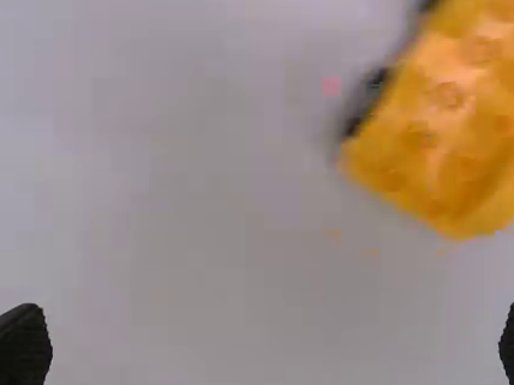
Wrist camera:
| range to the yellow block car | 0.146 meters |
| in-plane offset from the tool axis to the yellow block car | Right: 0.064 meters and up: 0.030 meters |
